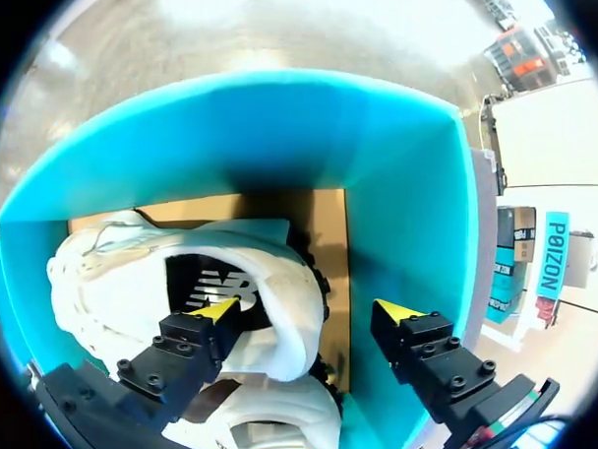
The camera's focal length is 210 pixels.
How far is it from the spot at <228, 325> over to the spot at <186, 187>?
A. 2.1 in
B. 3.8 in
B. 3.8 in
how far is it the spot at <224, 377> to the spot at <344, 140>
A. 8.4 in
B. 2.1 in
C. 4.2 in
A. 8.4 in
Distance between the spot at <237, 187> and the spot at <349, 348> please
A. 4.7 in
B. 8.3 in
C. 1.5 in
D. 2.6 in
B. 8.3 in
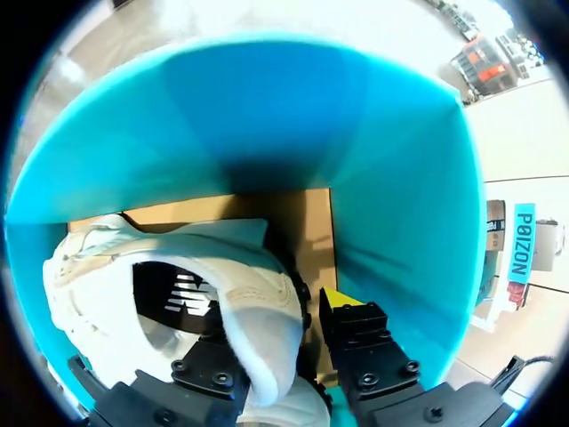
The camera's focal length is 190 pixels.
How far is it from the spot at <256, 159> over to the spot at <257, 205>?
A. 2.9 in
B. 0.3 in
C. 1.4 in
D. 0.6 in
A. 2.9 in
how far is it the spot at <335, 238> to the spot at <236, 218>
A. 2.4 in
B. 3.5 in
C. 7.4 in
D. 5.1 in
B. 3.5 in
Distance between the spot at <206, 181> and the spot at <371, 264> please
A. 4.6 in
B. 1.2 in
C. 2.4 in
A. 4.6 in
